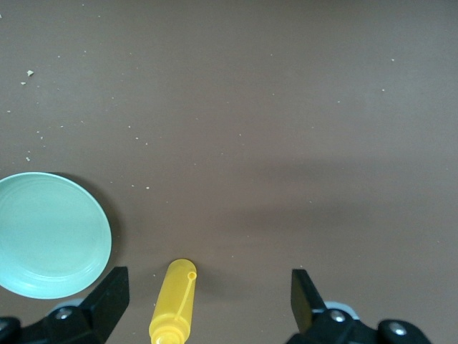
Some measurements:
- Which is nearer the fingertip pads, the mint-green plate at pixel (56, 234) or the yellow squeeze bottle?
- The yellow squeeze bottle.
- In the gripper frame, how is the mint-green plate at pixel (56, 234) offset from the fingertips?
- Left by 25.7 cm; down by 6.5 cm; forward by 25.7 cm.
